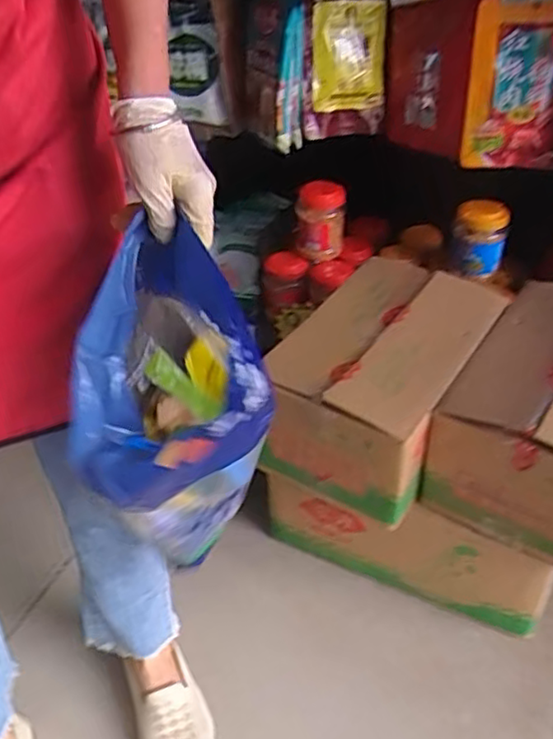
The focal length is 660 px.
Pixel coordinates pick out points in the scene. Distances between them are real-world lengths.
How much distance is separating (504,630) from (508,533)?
217mm

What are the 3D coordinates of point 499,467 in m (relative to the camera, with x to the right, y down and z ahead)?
(0.284, 0.124, 0.825)

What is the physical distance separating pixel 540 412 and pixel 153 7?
60.7 centimetres

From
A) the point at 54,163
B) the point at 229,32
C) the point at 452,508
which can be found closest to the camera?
the point at 54,163

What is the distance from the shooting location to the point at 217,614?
1.01m

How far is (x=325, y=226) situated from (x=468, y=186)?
0.31 meters

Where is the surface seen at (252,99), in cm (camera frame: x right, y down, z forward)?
(-4.3, -49.0, 120.4)

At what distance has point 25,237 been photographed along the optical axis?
1.812ft

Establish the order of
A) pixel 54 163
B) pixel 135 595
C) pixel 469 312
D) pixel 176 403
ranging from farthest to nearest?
pixel 469 312 → pixel 135 595 → pixel 176 403 → pixel 54 163

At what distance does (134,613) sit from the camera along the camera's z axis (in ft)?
2.74

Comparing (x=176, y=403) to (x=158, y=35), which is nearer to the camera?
(x=158, y=35)

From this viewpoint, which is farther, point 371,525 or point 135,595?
point 371,525

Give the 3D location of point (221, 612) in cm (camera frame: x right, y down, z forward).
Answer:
(-8.6, 37.8, 101.5)

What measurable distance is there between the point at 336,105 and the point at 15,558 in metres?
0.94

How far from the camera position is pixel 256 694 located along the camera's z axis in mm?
927

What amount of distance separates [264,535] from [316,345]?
374 millimetres

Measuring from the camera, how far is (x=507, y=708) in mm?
912

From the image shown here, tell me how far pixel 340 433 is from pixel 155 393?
0.26 metres

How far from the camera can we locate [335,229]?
4.220ft

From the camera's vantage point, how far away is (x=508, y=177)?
1.25 metres

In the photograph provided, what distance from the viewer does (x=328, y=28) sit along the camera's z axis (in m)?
1.08

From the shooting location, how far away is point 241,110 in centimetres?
120.8

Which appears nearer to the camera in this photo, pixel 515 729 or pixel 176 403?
pixel 176 403
